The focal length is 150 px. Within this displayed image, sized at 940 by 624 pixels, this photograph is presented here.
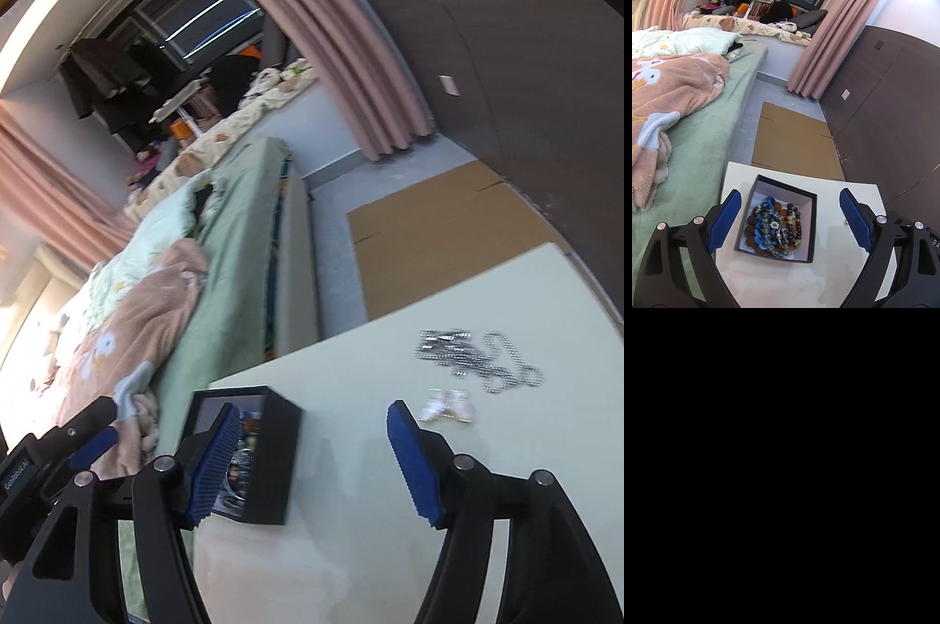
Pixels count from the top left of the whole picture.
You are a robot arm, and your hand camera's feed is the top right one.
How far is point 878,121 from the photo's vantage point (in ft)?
2.740

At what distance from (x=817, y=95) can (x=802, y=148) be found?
0.878 meters

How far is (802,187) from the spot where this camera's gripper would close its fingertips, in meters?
0.184

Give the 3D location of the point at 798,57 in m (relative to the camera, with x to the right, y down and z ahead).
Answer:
(0.131, -1.060, 1.345)

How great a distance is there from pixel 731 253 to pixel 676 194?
13.5 centimetres

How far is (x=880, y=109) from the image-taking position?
2.700ft

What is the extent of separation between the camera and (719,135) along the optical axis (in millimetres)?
314

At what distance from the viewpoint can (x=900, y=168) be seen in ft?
2.021

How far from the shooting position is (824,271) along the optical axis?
200 mm

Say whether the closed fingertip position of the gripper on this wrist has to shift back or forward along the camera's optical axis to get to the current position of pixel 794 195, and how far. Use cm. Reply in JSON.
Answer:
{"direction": "forward", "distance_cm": 11.1}

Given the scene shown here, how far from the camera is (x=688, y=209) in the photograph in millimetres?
188

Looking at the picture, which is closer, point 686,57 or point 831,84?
point 686,57

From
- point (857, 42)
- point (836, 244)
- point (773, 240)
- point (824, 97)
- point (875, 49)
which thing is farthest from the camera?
point (824, 97)

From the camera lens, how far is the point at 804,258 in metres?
0.178

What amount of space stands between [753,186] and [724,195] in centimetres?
6.8

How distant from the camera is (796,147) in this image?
1068 mm

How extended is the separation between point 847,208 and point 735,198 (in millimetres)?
82

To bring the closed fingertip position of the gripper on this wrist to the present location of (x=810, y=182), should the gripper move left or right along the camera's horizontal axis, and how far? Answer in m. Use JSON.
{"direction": "right", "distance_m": 0.053}

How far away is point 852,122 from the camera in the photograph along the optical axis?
3.604 feet

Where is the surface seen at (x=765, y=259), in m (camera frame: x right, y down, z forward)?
(-0.034, 0.168, 0.188)

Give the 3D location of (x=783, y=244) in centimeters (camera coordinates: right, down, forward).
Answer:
(-0.5, 13.8, 19.1)

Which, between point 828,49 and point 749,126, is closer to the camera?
point 749,126

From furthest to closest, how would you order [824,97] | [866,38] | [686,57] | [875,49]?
[824,97]
[866,38]
[875,49]
[686,57]

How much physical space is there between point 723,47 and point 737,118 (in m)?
0.426

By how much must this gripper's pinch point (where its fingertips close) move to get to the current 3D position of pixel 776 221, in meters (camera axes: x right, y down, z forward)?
(-0.019, 0.075, 0.084)

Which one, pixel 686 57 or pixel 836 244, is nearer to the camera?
pixel 836 244

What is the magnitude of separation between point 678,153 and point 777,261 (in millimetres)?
272
